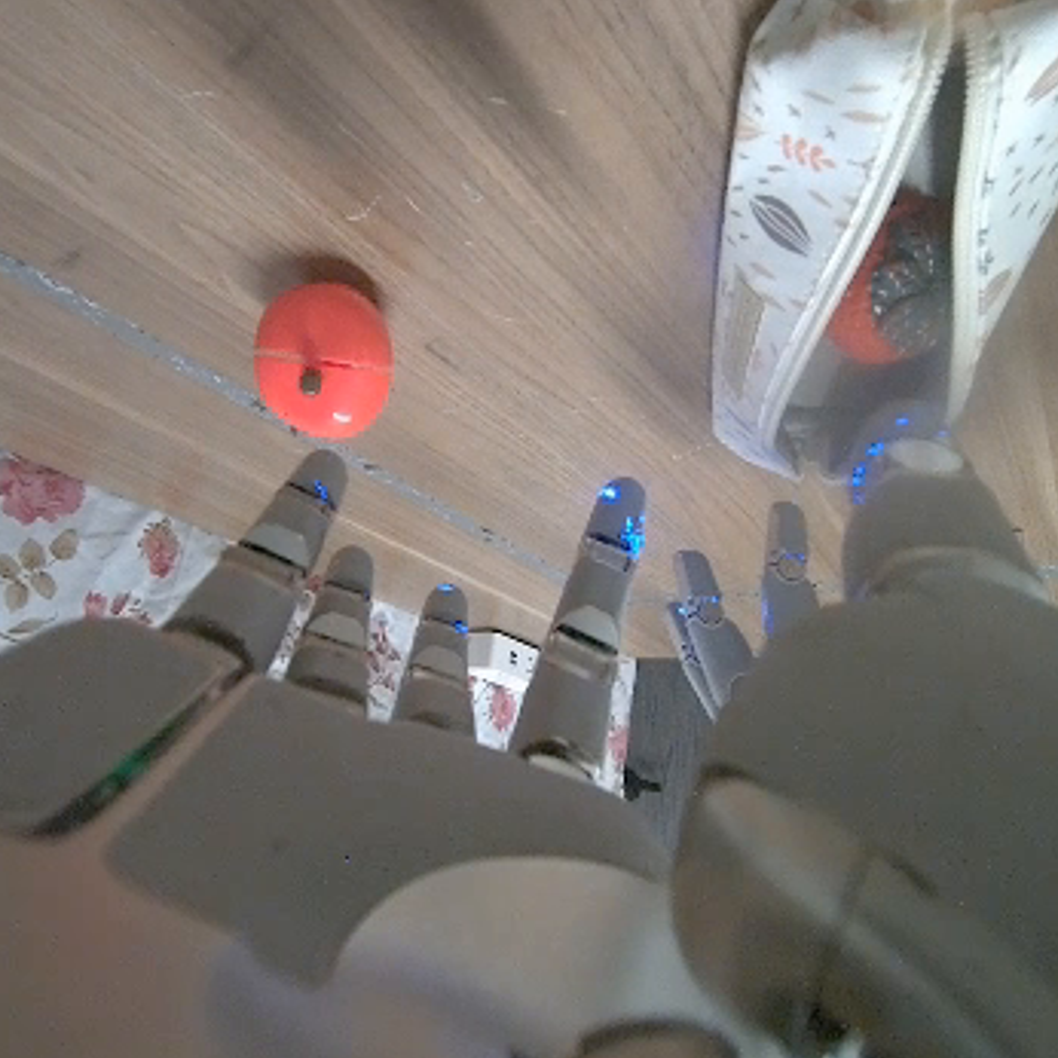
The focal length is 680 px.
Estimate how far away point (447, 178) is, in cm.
23.2
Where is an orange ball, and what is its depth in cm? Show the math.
Location: (322, 353)
Edge pixels: (255, 362), (392, 362)
Size in pixels = 392 − 255 = 137 px
True size ≈ 5.4 cm
Depth = focal length × true size / size in pixels = 680 × 5.4 / 137 = 26.8 cm
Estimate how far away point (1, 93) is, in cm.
22.7
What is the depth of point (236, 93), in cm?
21.4
